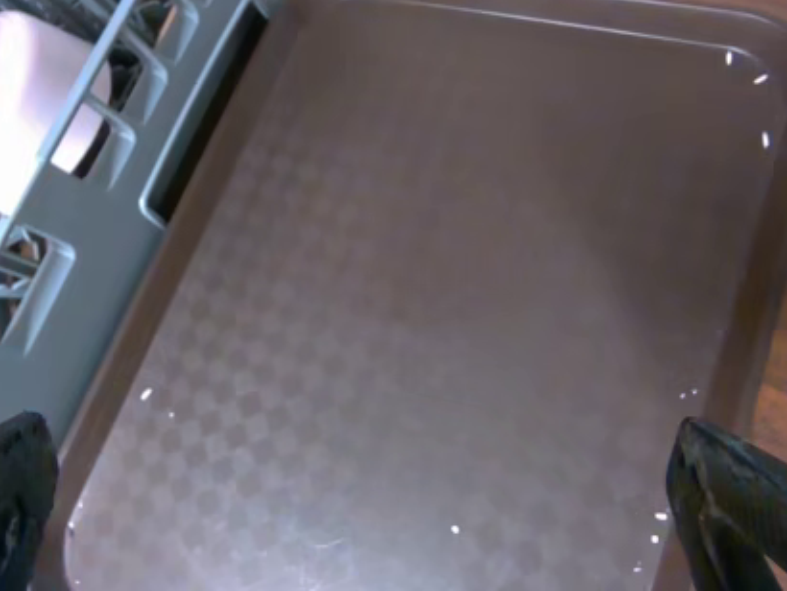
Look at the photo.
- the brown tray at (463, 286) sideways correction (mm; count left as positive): -53
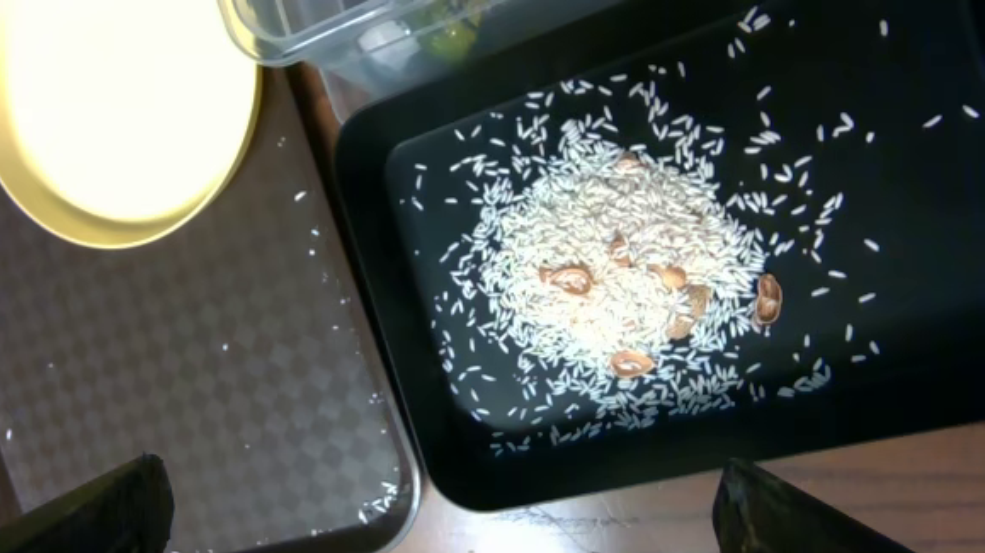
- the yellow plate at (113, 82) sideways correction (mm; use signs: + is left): 184
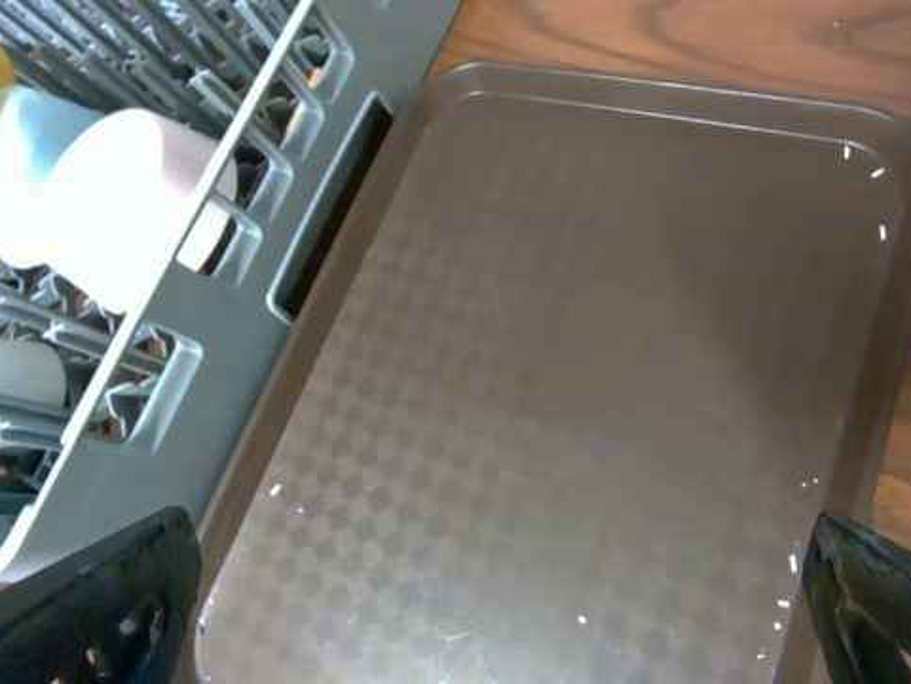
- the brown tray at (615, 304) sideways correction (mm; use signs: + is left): -61
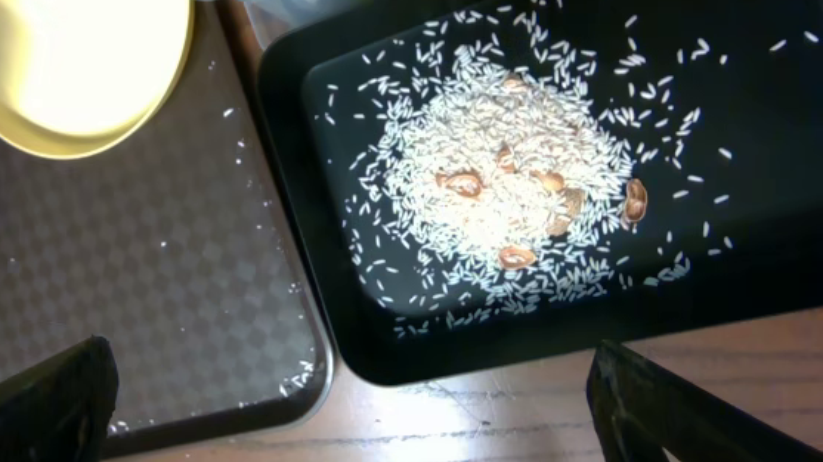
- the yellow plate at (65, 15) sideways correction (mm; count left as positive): 183
